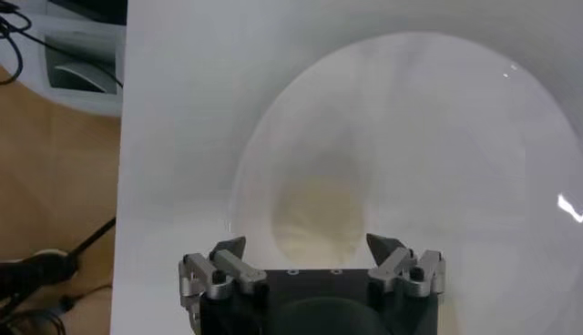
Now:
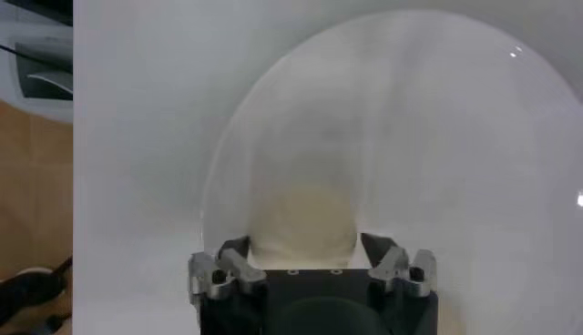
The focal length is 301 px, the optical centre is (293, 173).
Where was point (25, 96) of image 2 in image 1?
[52, 86]
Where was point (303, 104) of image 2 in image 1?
[322, 111]
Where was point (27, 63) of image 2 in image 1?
[56, 55]
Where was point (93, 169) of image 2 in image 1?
[135, 160]
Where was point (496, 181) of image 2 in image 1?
[490, 187]
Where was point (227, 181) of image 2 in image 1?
[252, 176]
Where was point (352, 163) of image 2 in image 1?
[362, 165]
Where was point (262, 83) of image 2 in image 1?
[288, 92]
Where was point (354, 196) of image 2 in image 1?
[363, 194]
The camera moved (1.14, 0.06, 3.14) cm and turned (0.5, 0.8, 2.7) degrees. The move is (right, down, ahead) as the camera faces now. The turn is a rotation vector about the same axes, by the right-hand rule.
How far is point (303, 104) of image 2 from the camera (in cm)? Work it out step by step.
Same point in image 1: (322, 111)
Lens distortion: small
Corrected for the turn = (322, 111) rotated by (-0.5, -0.8, -2.7) degrees = (315, 113)
Disparity in x = 315 - 303 = 12 px
Pixels from centre = 315 - 293 = 22 px
Depth = (focal length * move right - pixels from centre * move ahead) / disparity = (301 * 1.14 - 22 * 3.14) / 12 = (343.14 - 69.08) / 12 = 274.06 / 12 = 22.8 cm
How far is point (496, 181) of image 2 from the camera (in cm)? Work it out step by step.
Same point in image 1: (490, 187)
Lens distortion: small
Corrected for the turn = (490, 187) rotated by (-0.5, -0.8, -2.7) degrees = (485, 180)
Disparity in x = 485 - 496 = -11 px
Pixels from centre = 485 - 293 = 192 px
Depth = (focal length * move right - pixels from centre * move ahead) / disparity = (301 * 1.14 - 192 * 3.14) / (-11) = (343.14 - 602.88) / (-11) = -259.74 / (-11) = 23.6 cm
